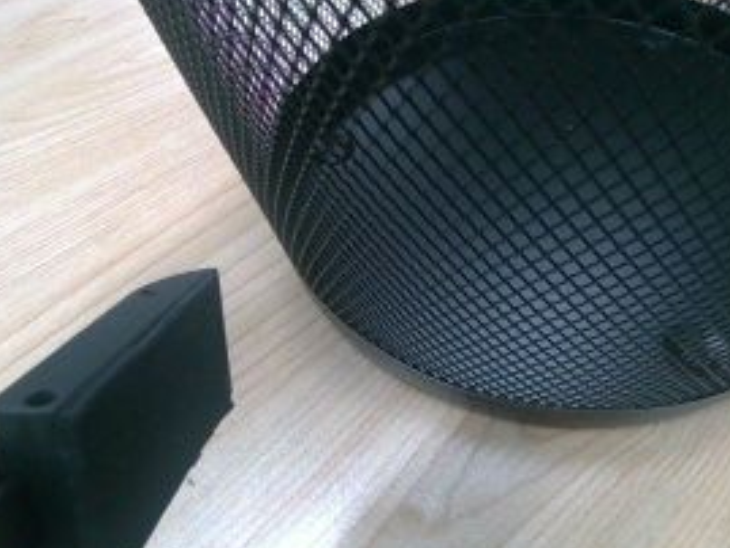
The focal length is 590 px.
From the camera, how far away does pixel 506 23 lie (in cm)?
6.4

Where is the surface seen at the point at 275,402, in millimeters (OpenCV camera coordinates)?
(-24, 35, 166)

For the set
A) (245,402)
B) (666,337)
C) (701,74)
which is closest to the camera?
(701,74)

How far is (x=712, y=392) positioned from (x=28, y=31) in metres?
0.328

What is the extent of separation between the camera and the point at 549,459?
0.145 m

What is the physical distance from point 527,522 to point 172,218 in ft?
0.492

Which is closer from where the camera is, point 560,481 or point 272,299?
point 560,481

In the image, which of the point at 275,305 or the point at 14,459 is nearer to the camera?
the point at 14,459

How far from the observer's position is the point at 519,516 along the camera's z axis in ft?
0.456

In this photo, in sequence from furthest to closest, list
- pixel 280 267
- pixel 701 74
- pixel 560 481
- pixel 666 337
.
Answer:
pixel 280 267, pixel 560 481, pixel 666 337, pixel 701 74

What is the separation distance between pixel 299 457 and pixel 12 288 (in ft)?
0.378

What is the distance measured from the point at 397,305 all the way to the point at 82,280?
0.393 ft

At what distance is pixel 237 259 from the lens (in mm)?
197

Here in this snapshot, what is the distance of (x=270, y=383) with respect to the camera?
0.556 feet

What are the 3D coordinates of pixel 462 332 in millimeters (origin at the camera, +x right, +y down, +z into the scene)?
(22, 13, 129)

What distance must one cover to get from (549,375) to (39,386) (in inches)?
3.93

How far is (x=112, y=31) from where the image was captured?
289 mm

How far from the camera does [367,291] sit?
0.437ft

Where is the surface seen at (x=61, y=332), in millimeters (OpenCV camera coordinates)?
(-91, 17, 190)

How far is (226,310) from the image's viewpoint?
0.611 ft

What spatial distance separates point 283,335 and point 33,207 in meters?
0.113

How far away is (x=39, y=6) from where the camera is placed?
1.018 ft

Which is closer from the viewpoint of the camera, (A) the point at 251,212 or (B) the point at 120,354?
(B) the point at 120,354
